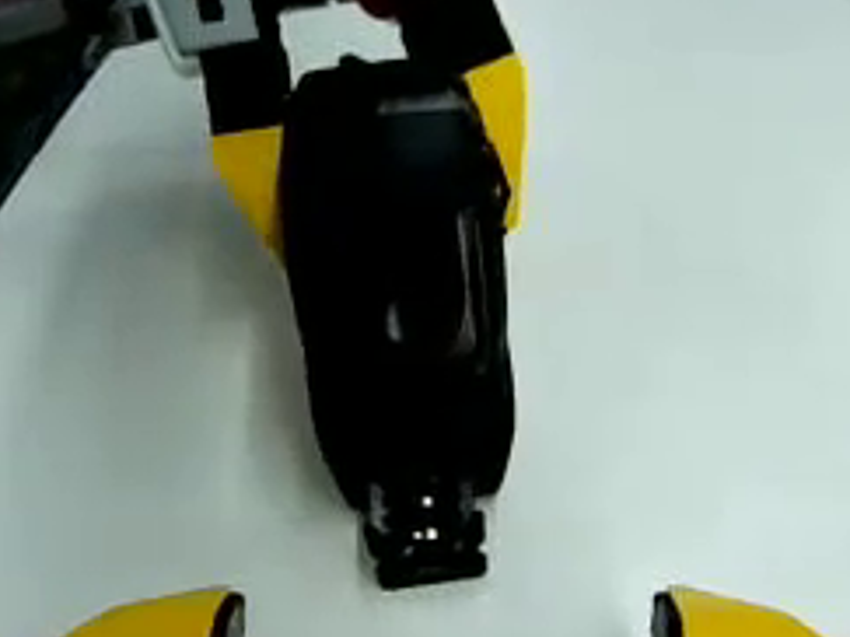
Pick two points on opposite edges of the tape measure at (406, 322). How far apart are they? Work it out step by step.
Physical size ≈ 4.6 cm
Opposite edges: (297, 325), (504, 321)
Apparent size = √((504 − 297)² + (325 − 321)²) = 207 px
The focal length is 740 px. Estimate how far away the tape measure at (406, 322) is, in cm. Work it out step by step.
Distance = focal length × physical size / apparent size = 740 × 4.6 / 207 = 16.4 cm
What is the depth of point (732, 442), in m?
0.175
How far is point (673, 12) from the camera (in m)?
0.431
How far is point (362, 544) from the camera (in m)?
0.165
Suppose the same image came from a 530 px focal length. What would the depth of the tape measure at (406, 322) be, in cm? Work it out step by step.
Distance = focal length × physical size / apparent size = 530 × 4.6 / 207 = 11.8 cm
